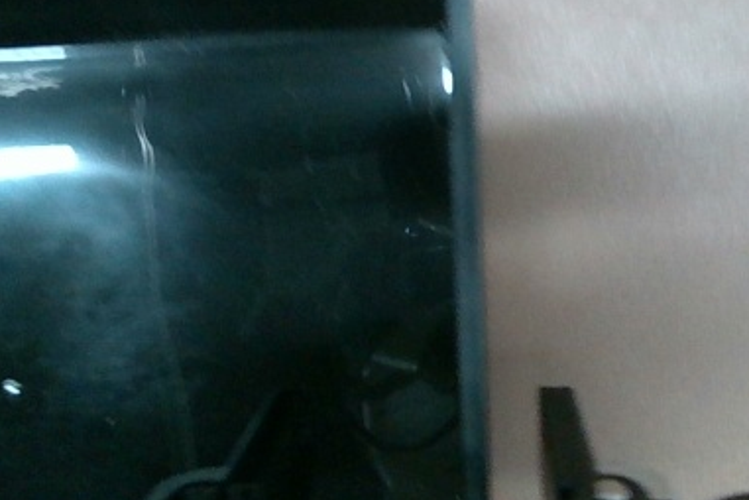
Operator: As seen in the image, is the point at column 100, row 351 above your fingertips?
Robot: Yes.
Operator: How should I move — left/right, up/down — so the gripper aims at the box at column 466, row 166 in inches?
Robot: 0.4 inches right, then 2.4 inches up.
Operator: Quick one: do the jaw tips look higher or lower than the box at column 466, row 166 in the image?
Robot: Lower.
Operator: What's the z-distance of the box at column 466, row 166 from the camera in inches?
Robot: 5.2 inches.
